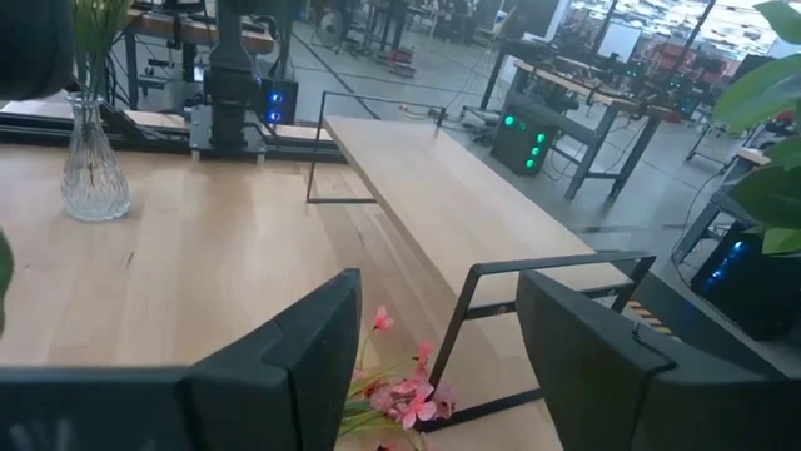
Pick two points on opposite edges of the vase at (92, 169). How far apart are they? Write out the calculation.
True size: about 15.0 cm
Endpoints: (84, 95), (98, 220)
Size in pixels = sqrt((98 - 84)^2 + (220 - 95)^2) = 126 px
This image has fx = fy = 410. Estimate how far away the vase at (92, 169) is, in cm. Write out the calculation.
Distance = focal length * true size / size in pixels = 410 * 15.0 / 126 = 48.8 cm
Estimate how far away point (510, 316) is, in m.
0.542
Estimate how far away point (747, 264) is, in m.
2.468
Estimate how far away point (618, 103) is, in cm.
329.7
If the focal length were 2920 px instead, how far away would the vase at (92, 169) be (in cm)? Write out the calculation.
Distance = focal length * true size / size in pixels = 2920 * 15.0 / 126 = 347.6 cm
